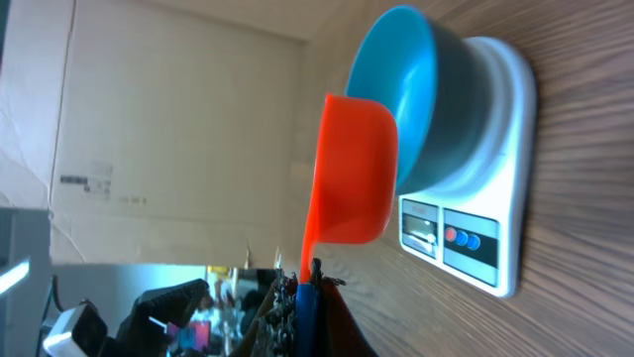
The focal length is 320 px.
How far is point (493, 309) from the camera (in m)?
0.272
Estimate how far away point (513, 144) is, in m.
0.244
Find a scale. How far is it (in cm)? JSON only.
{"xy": [461, 216], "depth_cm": 29.0}
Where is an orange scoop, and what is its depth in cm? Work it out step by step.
Pixel: (358, 144)
Opposite edges: (313, 188), (392, 199)
Size in the image = sqrt((392 - 313)**2 + (199 - 188)**2) = 80 px
Actual size ~ 2.8 cm
Distance = focal length * actual size / size in the image = 320 * 2.8 / 80 = 11.2 cm
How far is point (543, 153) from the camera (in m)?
0.244
